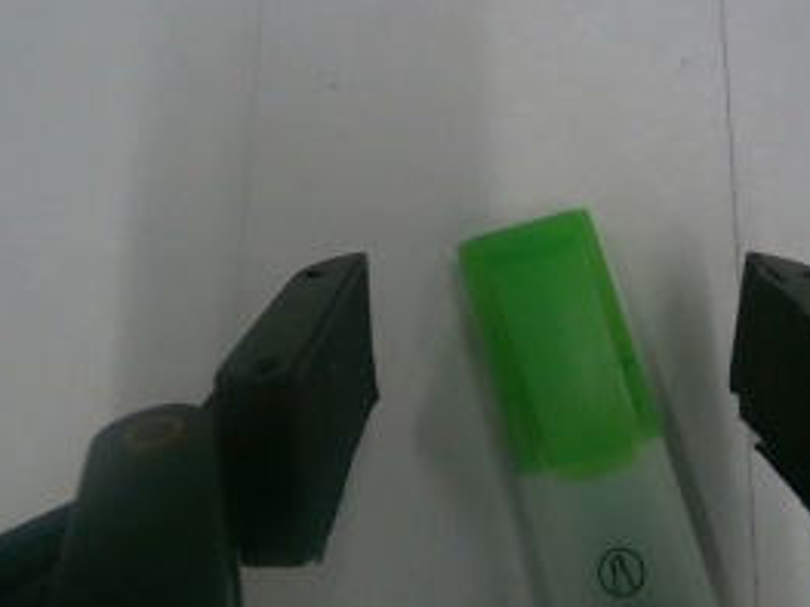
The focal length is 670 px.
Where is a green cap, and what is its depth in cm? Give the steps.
Pixel: (562, 355)
Opposite edges: (523, 227), (596, 472)
Apparent size = √((596 - 523)² + (472 - 227)²) = 256 px
True size ≈ 3.9 cm
Depth = focal length · true size / apparent size = 670 · 3.9 / 256 = 10.2 cm
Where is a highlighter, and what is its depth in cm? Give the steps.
Pixel: (617, 549)
Opposite edges: (514, 458), (657, 419)
Apparent size = √((657 - 514)² + (458 - 419)²) = 148 px
True size ≈ 2.2 cm
Depth = focal length · true size / apparent size = 670 · 2.2 / 148 = 10.0 cm
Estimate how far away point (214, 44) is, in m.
0.129
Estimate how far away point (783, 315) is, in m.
0.081
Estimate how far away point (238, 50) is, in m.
0.128
